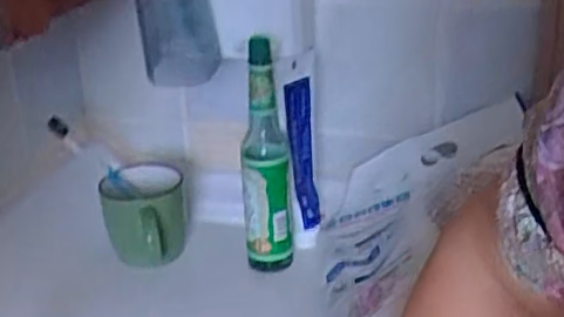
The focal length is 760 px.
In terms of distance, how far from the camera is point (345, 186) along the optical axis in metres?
0.867

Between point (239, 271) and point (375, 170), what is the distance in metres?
0.192

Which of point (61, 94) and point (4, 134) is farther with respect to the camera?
point (61, 94)

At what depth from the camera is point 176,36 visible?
73.7 centimetres

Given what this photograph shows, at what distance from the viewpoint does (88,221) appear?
0.810m

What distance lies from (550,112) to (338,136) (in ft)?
1.836

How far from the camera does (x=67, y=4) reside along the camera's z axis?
0.654 meters

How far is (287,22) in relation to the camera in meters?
0.848

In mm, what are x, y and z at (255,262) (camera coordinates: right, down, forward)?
(-28, 107, 781)

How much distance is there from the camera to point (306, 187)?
2.686ft

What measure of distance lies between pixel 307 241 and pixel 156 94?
0.229m

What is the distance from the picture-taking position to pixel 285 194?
0.780m

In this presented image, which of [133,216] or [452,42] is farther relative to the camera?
[452,42]

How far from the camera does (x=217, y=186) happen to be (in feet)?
2.893

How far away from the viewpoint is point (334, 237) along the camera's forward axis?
2.625 ft

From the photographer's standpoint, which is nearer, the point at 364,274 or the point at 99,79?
the point at 364,274

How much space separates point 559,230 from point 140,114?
639mm

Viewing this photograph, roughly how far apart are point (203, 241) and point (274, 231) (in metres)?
0.117

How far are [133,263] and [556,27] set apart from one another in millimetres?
504

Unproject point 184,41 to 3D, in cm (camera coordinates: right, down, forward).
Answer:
(-9.4, -11.2, 74.5)

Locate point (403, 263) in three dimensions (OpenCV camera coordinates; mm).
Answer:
(107, 92, 659)
